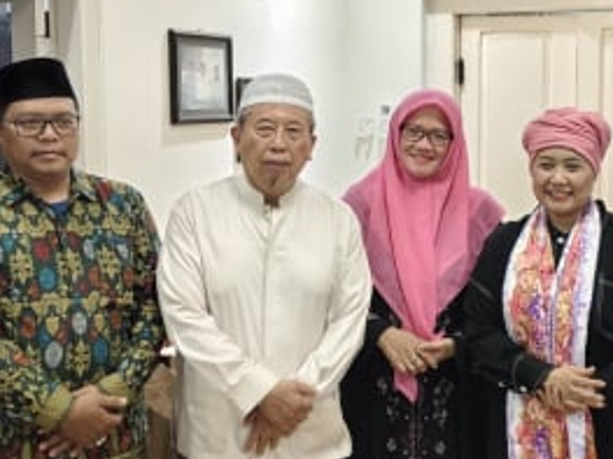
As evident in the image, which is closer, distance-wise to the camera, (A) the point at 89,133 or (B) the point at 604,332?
(B) the point at 604,332

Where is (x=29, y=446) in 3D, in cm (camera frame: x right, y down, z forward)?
(-52, 41, 229)

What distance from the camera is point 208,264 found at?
7.88 feet

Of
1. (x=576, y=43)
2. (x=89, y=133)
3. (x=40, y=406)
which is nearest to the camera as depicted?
(x=40, y=406)

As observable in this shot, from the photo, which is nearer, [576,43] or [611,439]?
[611,439]

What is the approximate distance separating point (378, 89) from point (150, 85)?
146 cm

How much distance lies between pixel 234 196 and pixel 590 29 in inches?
108

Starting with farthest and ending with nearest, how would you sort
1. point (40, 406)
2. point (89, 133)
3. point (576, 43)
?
point (576, 43)
point (89, 133)
point (40, 406)

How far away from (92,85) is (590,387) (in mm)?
2017

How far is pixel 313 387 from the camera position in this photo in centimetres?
236

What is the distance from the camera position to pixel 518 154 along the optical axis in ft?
16.2

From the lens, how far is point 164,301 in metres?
2.39

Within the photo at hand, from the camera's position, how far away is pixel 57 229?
7.63 feet

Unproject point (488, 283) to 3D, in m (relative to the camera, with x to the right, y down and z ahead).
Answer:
(0.38, 0.11, 2.46)

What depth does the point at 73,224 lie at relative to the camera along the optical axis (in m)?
2.34

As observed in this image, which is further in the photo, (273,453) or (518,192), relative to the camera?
(518,192)

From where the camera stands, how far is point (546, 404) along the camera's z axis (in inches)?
92.1

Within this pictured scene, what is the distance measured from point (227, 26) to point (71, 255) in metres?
2.23

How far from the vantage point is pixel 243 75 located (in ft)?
14.7

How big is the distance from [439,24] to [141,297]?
2974 mm

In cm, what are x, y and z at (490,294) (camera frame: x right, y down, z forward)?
(39, 14, 244)

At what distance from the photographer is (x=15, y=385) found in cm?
220

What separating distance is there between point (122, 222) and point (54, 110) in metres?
0.26
